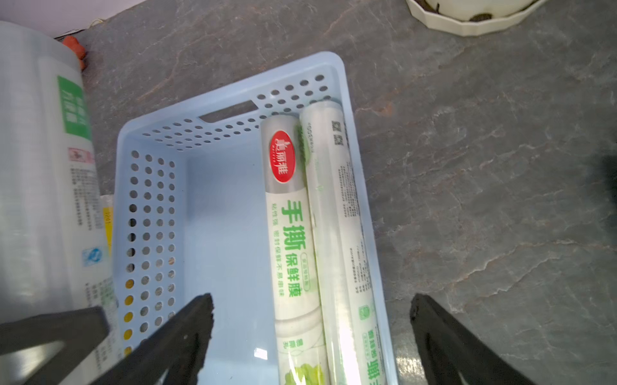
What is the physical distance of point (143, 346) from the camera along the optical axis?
0.066 m

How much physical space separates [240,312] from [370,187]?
0.200m

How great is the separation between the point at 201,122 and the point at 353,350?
0.815 ft

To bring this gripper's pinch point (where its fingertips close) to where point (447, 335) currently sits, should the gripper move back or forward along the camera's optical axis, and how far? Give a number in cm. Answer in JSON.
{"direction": "back", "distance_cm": 2.6}

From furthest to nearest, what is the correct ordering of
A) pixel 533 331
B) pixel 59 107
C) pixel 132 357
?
1. pixel 533 331
2. pixel 59 107
3. pixel 132 357

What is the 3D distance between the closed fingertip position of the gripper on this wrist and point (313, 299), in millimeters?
106

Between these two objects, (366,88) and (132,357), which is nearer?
(132,357)

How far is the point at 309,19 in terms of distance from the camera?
29.4 centimetres

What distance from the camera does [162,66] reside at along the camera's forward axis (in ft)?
1.197

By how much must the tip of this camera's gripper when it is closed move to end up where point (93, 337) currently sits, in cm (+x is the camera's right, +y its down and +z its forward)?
(-10.0, 1.4, 0.5)

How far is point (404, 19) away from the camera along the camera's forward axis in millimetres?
256

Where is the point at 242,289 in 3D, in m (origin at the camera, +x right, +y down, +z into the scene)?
(-0.078, 0.111, 0.256)

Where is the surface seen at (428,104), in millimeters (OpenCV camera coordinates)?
(130, -85, 233)

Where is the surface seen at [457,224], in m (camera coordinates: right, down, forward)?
(0.143, 0.032, 0.208)

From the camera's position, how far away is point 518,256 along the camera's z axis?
0.191 m

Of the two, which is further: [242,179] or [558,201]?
[242,179]

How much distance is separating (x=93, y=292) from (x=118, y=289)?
104 millimetres

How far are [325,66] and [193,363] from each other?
19.9 cm

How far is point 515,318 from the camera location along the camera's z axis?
18.5 centimetres

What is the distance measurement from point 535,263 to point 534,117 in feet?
0.414

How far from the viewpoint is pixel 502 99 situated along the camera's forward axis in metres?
0.215

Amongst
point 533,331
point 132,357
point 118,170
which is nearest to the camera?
point 132,357

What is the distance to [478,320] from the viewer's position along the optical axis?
0.192 m

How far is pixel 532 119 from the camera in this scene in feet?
0.672

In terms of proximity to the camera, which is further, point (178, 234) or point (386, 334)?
point (178, 234)

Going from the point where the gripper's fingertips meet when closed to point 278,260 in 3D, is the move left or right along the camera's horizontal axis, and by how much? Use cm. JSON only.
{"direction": "left", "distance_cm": 2.8}

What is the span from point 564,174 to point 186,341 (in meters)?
0.302
